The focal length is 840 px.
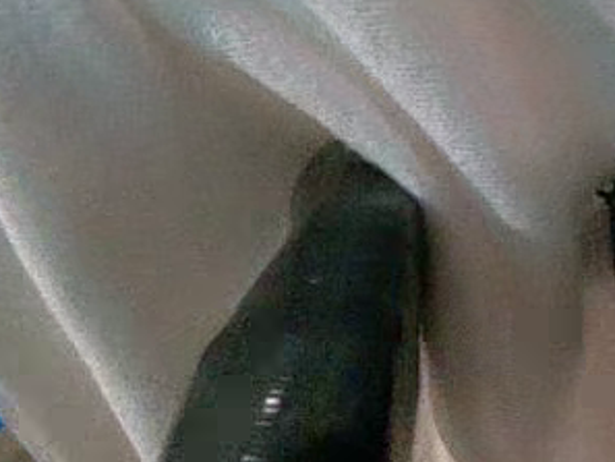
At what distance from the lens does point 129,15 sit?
83 millimetres

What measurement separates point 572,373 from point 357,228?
0.036m

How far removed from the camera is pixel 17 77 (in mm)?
86

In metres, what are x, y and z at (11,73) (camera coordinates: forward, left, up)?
(0.086, 0.028, 0.015)

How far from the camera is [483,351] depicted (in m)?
0.093

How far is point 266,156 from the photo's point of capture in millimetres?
94

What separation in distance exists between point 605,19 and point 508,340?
0.036m

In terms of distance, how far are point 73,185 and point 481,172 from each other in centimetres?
4.3

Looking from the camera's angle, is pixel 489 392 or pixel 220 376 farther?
pixel 489 392

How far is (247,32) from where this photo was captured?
0.082 m

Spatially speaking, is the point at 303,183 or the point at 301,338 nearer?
the point at 301,338

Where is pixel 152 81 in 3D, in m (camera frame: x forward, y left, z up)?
(0.087, 0.015, 0.015)

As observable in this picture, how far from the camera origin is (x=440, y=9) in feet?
0.255

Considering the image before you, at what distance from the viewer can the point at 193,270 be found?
10.2cm

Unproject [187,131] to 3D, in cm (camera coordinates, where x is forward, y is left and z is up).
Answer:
(9.2, 1.2, 1.1)

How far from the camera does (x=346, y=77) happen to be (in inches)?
3.24

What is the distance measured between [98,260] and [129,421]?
0.023 meters

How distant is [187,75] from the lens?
3.44 inches

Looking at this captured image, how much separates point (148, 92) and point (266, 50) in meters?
0.014

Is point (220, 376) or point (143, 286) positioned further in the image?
point (143, 286)
